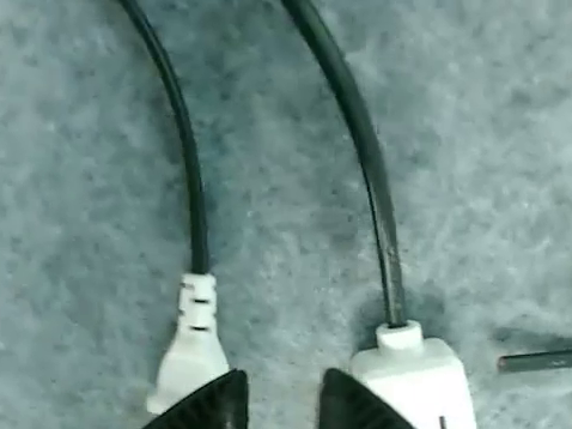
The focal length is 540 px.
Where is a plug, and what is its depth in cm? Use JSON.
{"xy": [194, 360], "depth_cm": 15.0}
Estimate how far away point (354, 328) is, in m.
0.151
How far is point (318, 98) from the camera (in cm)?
13.4
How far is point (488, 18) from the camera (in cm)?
13.2
